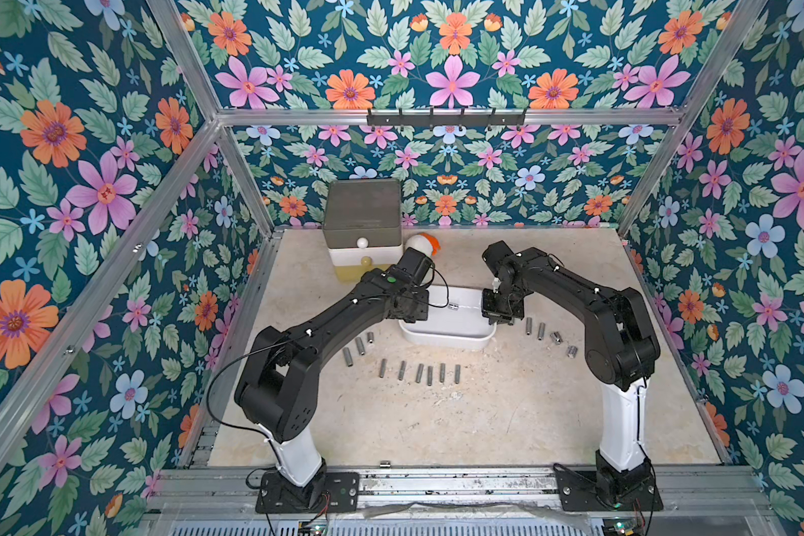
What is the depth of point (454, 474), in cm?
78.3
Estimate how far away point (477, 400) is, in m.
0.879
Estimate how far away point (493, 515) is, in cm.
72.8
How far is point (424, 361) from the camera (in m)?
0.933
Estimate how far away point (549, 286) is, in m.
0.664
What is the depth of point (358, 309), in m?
0.574
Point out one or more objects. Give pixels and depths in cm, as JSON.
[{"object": "aluminium front rail", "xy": [470, 507], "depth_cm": 73.5}]
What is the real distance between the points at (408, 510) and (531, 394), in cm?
37.0
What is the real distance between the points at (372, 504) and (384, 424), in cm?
15.6
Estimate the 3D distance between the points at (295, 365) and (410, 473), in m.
0.469
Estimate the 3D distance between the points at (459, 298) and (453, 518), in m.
0.496
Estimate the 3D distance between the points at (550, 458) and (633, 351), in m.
0.383
